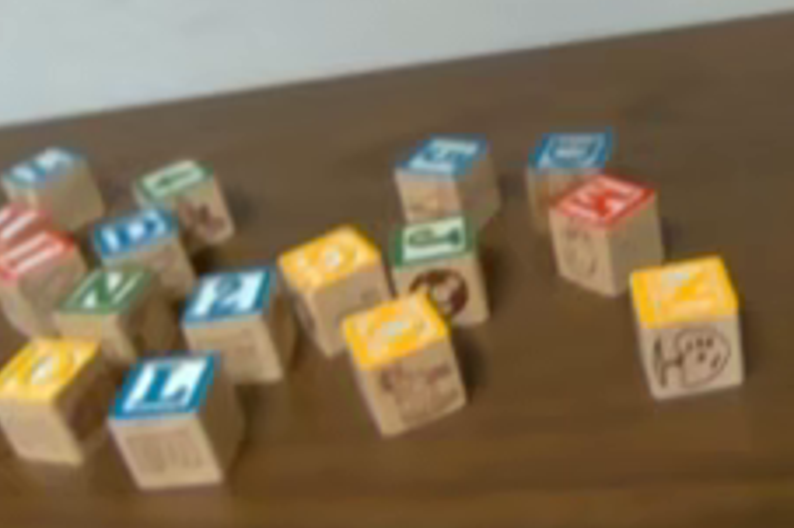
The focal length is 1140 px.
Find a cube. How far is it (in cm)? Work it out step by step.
Pixel: (180, 421)
Edges: (110, 426), (242, 418)
Apparent size = √((242 - 110)² + (426 - 418)²) = 132 px
True size ≈ 4.0 cm
Distance = focal length × true size / apparent size = 1140 × 4.0 / 132 = 34.5 cm
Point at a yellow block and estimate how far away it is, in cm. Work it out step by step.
Pixel: (683, 295)
Edges: (635, 298), (732, 284)
Apparent size = √((732 - 635)² + (298 - 284)²) = 98 px
True size ≈ 3.0 cm
Distance = focal length × true size / apparent size = 1140 × 3.0 / 98 = 34.9 cm
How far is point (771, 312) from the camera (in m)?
0.389
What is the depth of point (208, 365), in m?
0.364
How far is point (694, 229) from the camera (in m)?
0.442
